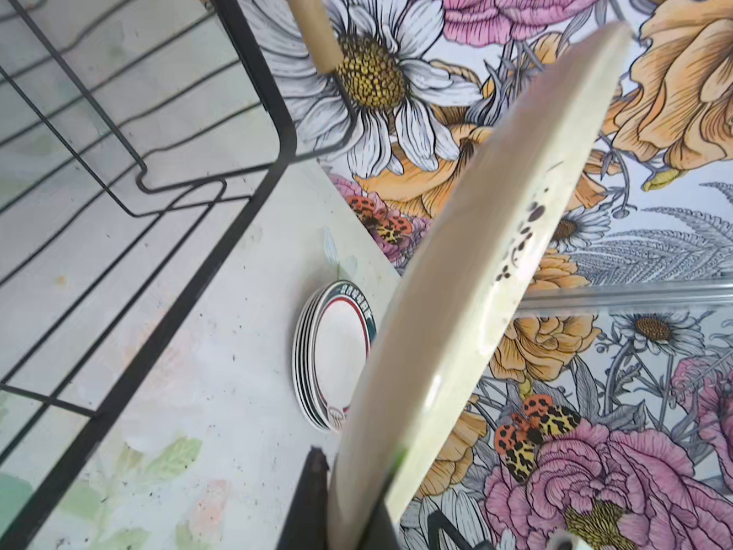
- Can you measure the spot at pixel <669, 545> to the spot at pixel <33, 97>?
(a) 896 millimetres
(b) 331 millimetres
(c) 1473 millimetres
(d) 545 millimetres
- a
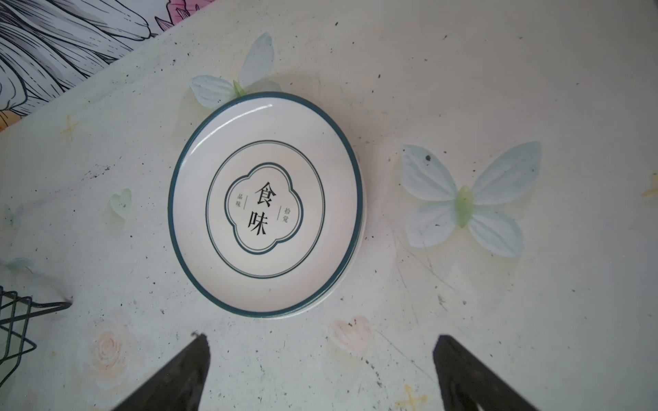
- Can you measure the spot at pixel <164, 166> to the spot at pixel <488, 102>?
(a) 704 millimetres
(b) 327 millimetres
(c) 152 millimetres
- b
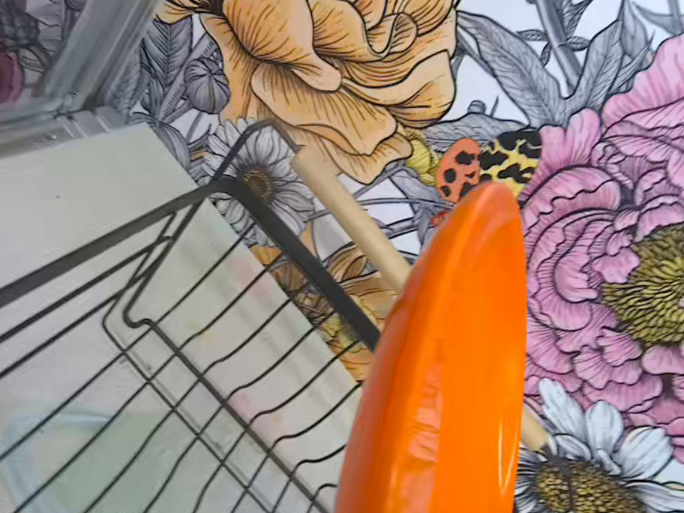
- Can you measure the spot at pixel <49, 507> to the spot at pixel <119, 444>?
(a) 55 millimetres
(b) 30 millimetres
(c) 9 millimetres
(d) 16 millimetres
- a
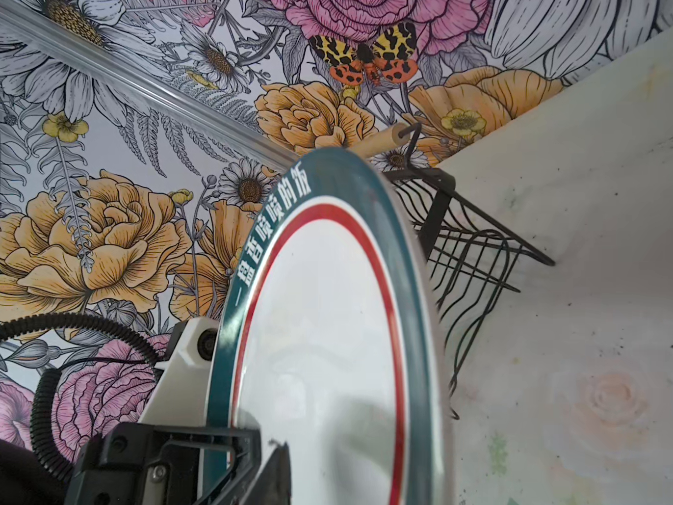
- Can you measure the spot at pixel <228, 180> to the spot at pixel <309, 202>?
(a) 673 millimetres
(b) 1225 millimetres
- a
